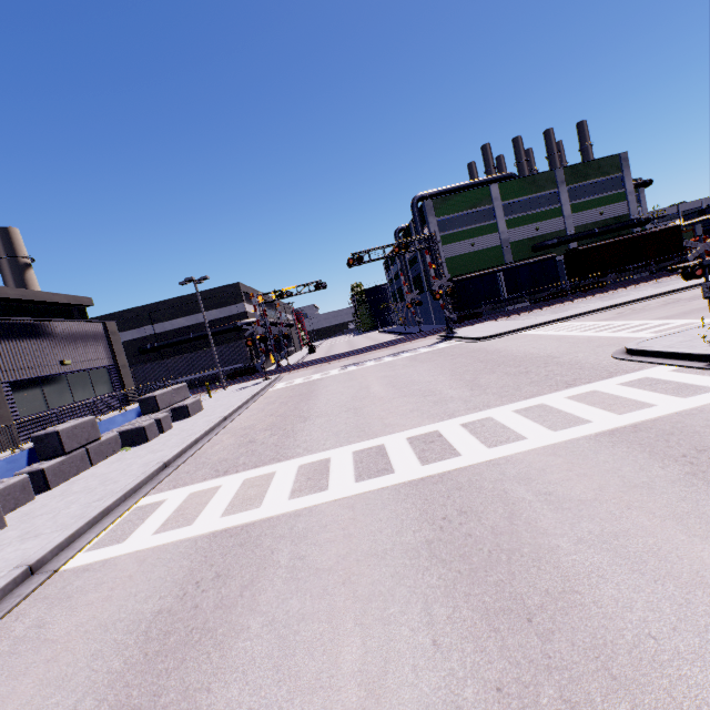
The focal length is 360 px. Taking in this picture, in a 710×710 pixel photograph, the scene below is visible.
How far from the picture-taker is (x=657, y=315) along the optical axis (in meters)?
17.3

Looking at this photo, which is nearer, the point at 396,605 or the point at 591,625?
the point at 591,625

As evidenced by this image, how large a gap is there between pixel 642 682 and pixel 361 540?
332 cm

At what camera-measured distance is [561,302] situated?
3444cm

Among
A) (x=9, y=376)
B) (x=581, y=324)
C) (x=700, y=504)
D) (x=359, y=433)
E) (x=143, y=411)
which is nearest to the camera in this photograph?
(x=700, y=504)

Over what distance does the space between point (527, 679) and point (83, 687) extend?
4572 mm

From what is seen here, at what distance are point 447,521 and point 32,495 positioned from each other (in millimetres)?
12763

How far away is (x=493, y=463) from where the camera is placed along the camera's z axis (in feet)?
21.7

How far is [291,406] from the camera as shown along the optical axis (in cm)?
1723

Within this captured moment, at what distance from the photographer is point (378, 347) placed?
3409cm

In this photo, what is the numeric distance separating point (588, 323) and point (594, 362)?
10094 millimetres

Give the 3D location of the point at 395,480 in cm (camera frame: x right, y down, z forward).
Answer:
(78, 244, 687)

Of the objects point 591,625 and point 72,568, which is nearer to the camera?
point 591,625

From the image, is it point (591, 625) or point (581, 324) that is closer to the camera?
point (591, 625)

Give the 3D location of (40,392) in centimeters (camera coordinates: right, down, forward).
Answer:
(-1361, 161, 1536)

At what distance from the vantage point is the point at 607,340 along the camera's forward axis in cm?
1463

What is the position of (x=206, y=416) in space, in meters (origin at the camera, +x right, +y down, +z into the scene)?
(-7.87, 3.27, 18.86)

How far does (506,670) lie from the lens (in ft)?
9.77

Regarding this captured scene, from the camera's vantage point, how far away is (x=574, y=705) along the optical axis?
263 cm

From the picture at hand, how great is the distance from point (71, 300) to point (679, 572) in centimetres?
3665

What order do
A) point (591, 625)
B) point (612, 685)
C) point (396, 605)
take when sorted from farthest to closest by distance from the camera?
point (396, 605) > point (591, 625) > point (612, 685)

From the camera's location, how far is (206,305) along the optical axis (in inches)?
1647

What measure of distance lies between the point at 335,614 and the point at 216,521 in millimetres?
3916
